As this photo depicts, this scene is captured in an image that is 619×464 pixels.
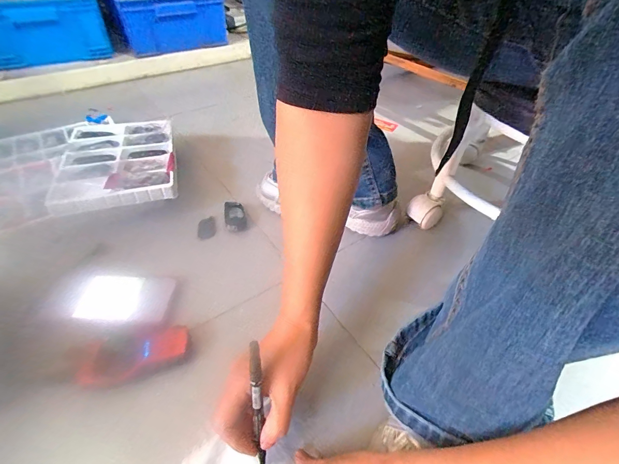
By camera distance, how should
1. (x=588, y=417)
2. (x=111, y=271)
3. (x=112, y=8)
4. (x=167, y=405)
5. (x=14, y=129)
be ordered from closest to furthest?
(x=588, y=417)
(x=167, y=405)
(x=111, y=271)
(x=14, y=129)
(x=112, y=8)

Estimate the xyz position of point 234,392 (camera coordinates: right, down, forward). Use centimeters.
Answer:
(-6.3, 13.4, 27.6)

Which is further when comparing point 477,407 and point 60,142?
point 60,142

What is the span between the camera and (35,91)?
81.8cm

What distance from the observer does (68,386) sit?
38.8cm

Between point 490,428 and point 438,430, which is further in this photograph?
point 438,430

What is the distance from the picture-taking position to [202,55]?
107.1 cm

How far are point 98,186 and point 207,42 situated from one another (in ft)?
2.671

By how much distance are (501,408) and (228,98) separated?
109.4 centimetres

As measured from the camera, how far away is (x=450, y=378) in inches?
8.10

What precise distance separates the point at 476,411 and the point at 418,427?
6.9cm

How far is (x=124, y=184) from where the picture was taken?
50.7 cm

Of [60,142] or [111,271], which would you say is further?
[60,142]

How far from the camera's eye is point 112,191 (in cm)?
49.2

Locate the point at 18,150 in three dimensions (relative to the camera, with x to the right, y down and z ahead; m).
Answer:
(-0.532, -0.149, 0.605)

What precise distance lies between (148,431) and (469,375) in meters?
0.427

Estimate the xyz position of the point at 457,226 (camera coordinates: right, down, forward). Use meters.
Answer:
(0.247, -0.009, 0.551)

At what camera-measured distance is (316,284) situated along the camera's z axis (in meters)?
0.306

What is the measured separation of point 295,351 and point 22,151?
0.651 m

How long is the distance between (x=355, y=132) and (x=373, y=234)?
26.5cm

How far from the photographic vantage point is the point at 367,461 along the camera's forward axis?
253 millimetres

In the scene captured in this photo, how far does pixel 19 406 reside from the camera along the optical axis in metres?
0.354

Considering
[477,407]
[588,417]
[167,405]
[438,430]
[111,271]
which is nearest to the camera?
[588,417]
